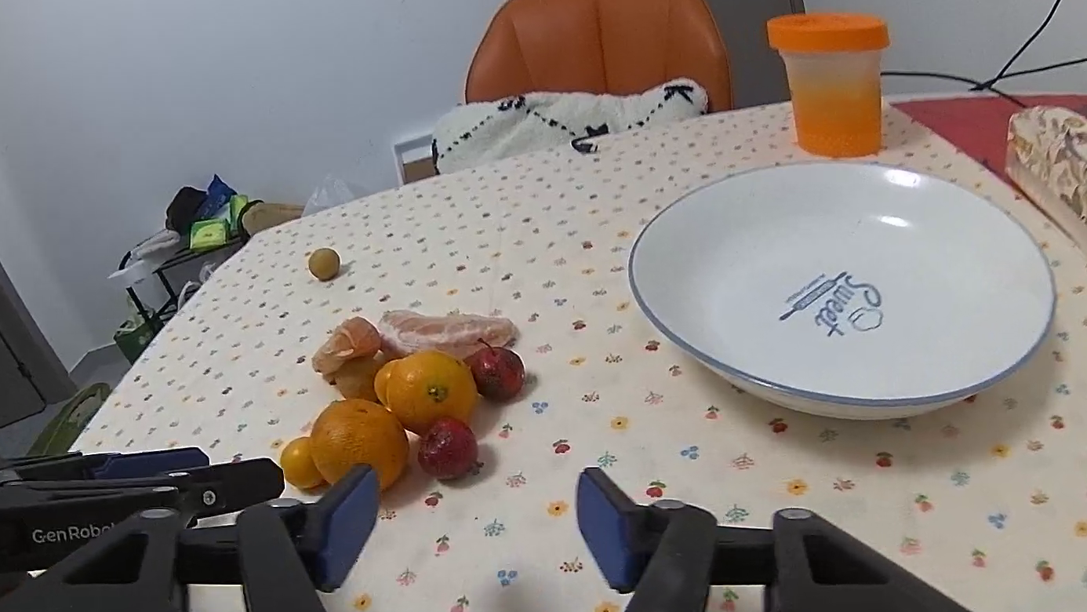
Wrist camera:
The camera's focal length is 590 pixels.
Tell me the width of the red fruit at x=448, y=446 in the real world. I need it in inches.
0.9 inches
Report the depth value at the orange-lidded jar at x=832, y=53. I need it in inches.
13.1 inches
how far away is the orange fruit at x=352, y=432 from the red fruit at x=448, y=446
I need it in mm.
40 millimetres
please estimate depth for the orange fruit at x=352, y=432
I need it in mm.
233 millimetres
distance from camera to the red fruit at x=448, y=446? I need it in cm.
23.1 centimetres
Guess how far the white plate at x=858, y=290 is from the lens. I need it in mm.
244 millimetres
